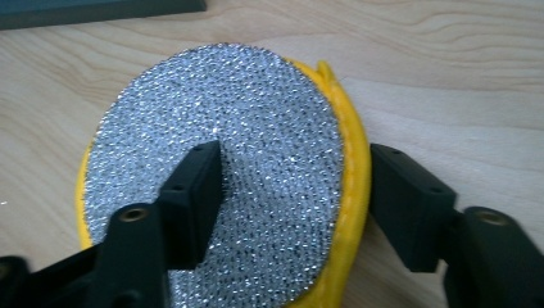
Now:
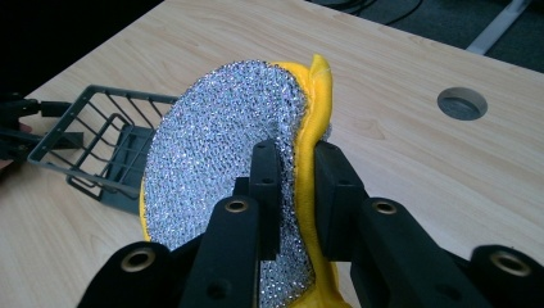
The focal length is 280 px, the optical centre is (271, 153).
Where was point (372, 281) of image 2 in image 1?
on the gripper
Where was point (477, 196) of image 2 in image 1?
out of view
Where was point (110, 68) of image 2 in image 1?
out of view
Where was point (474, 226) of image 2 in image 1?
out of view
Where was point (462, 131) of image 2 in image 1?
out of view
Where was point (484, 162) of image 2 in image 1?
out of view
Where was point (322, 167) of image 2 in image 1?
on the gripper
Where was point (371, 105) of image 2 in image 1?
out of view
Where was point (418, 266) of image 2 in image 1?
on the gripper
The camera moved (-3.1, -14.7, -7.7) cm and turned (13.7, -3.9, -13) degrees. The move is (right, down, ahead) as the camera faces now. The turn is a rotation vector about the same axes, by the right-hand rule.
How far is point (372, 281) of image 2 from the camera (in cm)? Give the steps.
In image 1: it moves with the camera, so can't triangulate
Estimated depth ≈ 6.5 cm
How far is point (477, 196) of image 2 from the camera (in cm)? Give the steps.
In image 1: out of view, so can't triangulate
Estimated depth ≈ 25.7 cm
